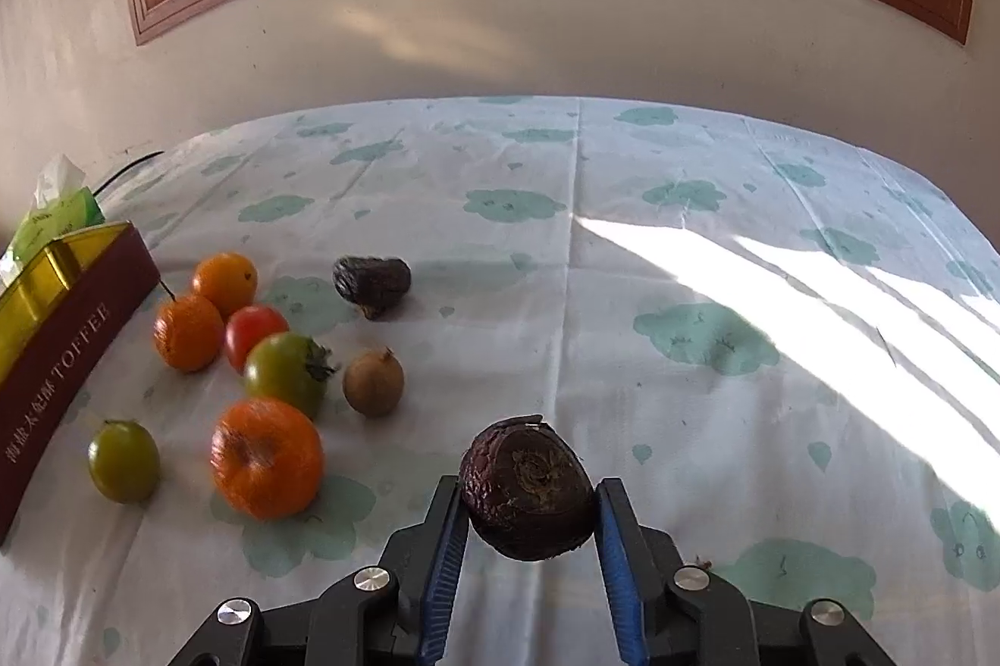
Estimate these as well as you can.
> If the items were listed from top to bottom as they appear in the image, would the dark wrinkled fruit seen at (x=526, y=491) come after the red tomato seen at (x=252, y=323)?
Yes
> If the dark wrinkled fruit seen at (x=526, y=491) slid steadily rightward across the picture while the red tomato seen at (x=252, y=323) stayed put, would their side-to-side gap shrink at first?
No
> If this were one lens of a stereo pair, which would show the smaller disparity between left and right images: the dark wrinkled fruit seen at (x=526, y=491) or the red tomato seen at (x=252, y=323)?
The red tomato
